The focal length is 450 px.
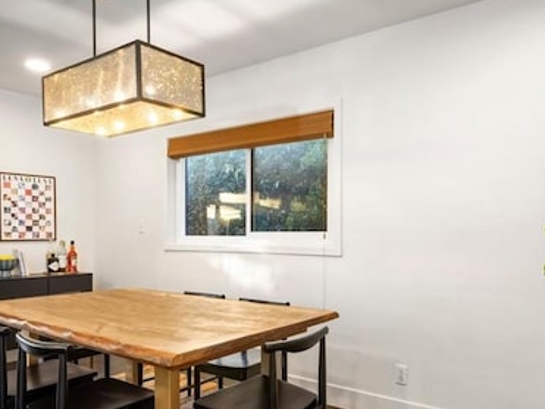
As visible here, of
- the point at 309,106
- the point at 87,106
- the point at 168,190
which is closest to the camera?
the point at 87,106

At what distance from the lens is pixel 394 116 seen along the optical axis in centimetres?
289

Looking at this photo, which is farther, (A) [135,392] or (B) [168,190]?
(B) [168,190]

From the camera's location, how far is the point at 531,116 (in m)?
2.33

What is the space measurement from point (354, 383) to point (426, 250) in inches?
41.6

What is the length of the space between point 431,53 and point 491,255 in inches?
50.7

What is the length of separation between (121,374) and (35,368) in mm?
1525

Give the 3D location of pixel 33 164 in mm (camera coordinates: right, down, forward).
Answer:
(-2271, -367, 4822)

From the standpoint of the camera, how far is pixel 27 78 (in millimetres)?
4308

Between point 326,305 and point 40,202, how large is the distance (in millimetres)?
3197

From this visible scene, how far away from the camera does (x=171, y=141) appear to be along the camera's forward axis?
4.36 m

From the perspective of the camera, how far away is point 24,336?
2014 mm

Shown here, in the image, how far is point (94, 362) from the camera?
14.5 feet

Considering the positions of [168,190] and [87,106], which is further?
[168,190]

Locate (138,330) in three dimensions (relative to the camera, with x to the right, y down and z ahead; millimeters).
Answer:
(-572, 556, 2054)

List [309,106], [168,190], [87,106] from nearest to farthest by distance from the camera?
1. [87,106]
2. [309,106]
3. [168,190]

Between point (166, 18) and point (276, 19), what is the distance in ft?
2.22

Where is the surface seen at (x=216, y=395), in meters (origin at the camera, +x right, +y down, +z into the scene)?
(-0.24, 0.86, 2.03)

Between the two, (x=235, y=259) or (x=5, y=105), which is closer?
(x=235, y=259)

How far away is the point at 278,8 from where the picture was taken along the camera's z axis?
2787 mm

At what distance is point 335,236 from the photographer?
3.16 meters

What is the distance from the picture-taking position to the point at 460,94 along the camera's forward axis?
2.61 m

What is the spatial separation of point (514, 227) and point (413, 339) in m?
0.93
